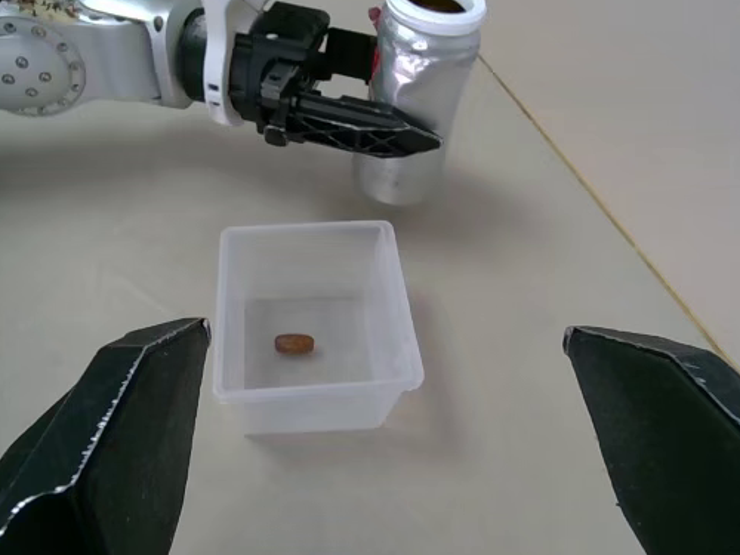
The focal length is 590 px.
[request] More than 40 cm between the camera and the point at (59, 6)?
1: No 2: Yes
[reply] 1
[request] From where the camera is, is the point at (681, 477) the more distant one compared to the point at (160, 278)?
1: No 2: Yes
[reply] 1
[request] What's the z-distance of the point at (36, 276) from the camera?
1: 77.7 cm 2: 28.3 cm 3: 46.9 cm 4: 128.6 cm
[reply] 2
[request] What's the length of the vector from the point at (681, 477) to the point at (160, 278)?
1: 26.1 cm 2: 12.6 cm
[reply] 1
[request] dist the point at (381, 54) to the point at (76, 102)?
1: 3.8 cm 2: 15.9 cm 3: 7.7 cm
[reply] 2
